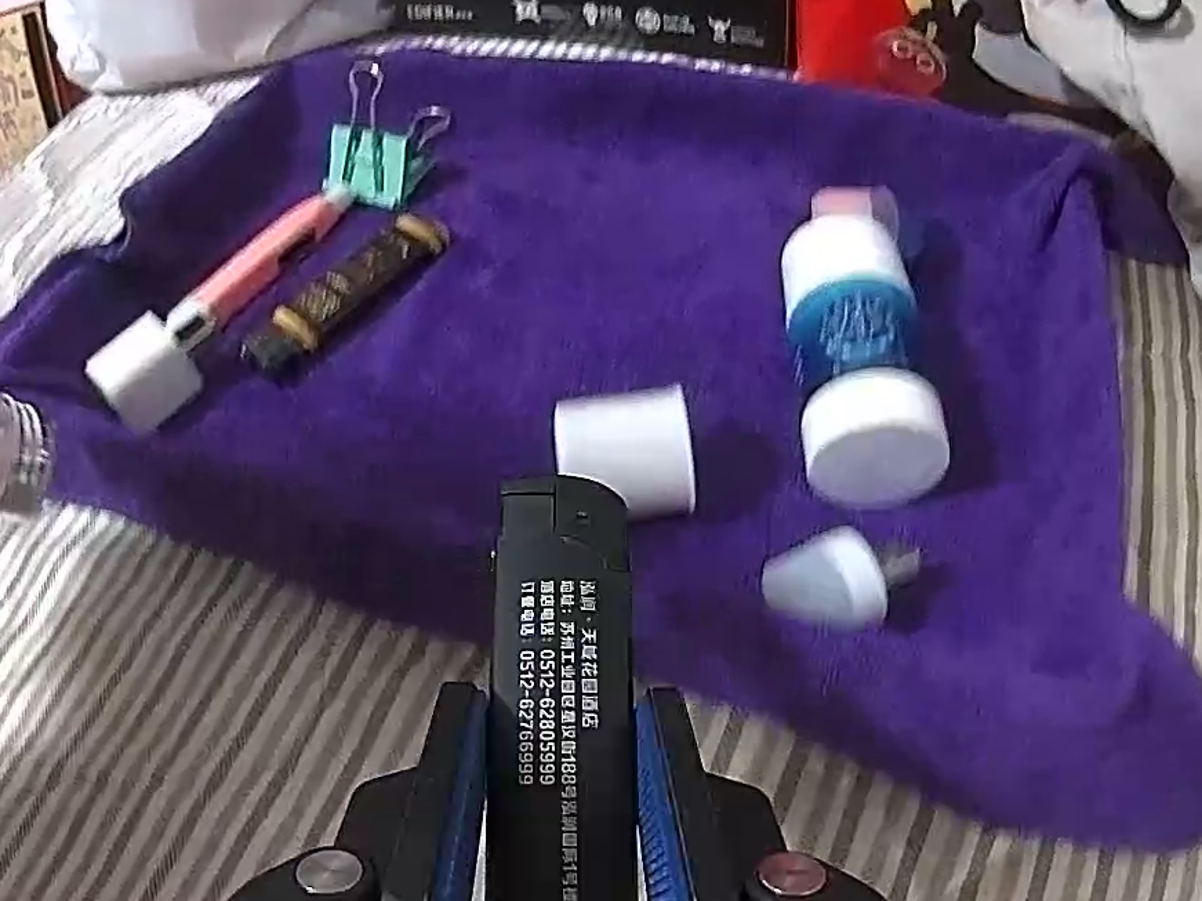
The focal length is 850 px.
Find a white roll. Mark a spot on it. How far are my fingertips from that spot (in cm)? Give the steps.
Where the fingertips would meet: at (568, 726), depth: about 12.9 cm
White roll: at (624, 443), depth: about 19.6 cm
Ahead = object depth - fingertip depth = 19.6 - 12.9 = 6.7 cm
Right of the fingertips: about 1.4 cm
Down from the fingertips: about -4.8 cm
Straight-line distance = sqrt(ahead^2 + right^2 + down^2) = sqrt(6.7^2 + 1.4^2 + (-4.8)^2) = 8.4 cm
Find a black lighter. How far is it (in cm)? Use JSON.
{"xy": [562, 691], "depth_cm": 11.8}
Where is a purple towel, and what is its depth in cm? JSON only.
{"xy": [616, 206], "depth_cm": 28.7}
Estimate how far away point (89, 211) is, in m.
0.364
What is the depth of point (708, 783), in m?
0.099
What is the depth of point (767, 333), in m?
0.244
